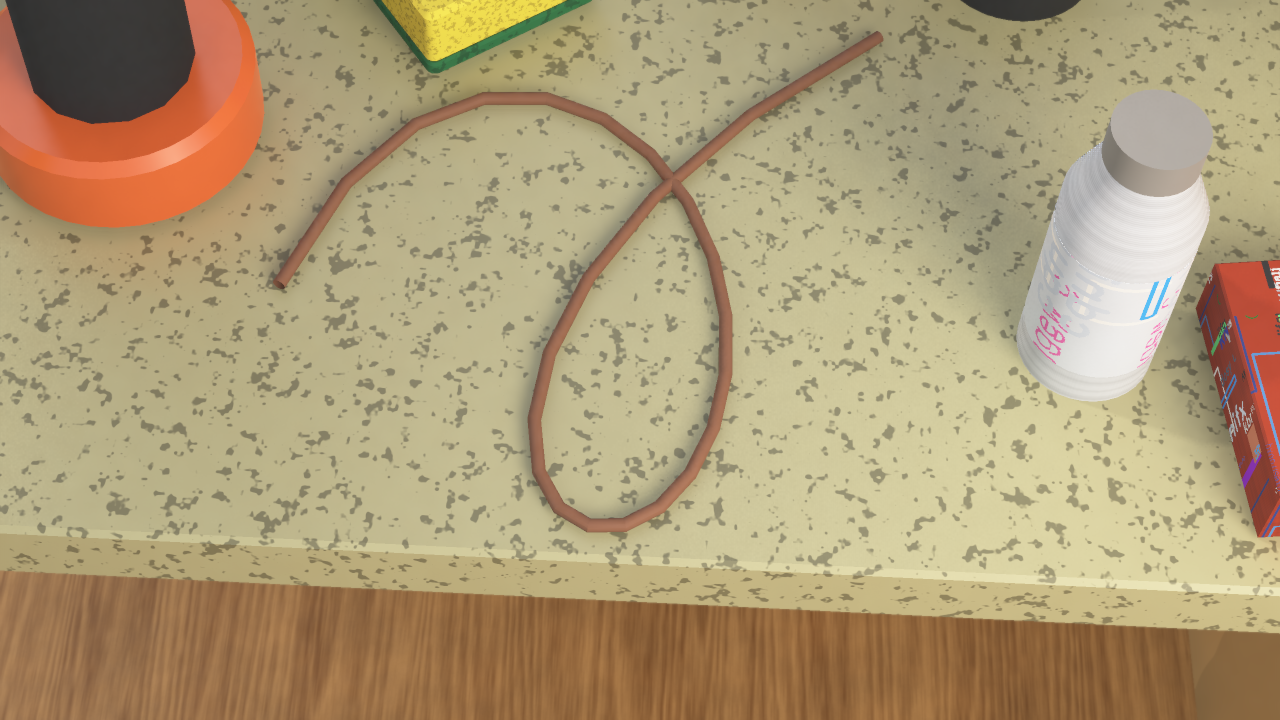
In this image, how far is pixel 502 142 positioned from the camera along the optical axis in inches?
31.08

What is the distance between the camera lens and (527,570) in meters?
0.709

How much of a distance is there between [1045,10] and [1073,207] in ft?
0.557

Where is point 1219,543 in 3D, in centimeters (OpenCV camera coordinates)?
(18.5, 5.8, 71.1)

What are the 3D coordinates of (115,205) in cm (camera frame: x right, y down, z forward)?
(-17.6, -5.2, 74.9)

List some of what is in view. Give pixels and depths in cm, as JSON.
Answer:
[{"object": "bottle", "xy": [1118, 249], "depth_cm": 67.0}]

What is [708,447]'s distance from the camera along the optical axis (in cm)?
72.0

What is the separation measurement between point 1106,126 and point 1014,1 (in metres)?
0.059

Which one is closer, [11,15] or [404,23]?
[11,15]

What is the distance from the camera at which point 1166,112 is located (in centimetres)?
65.7

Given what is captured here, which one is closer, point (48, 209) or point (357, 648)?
point (48, 209)

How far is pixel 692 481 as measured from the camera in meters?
0.715

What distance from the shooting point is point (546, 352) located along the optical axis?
737 mm

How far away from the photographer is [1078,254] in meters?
0.682

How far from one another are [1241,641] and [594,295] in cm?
76.1

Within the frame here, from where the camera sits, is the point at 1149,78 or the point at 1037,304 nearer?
the point at 1037,304

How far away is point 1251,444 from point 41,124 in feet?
1.344

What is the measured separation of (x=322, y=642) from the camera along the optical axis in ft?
4.876
